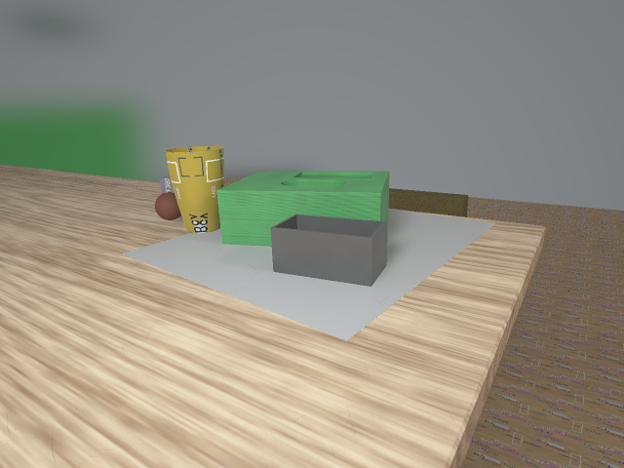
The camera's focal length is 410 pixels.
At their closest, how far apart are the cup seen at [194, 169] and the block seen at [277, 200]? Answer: 0.023 metres
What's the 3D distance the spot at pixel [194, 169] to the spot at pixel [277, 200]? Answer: 0.129 metres
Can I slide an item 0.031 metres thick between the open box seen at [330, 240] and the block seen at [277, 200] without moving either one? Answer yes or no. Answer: No
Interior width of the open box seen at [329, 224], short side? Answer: 0.051 metres
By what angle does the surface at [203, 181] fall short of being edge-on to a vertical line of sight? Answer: 6°
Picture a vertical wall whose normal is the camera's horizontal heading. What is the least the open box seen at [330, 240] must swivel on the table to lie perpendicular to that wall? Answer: 65°
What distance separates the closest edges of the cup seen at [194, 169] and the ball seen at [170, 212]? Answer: 0.035 metres
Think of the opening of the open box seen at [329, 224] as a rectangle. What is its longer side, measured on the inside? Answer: 0.101 metres
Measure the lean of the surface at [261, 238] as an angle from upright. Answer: 0°
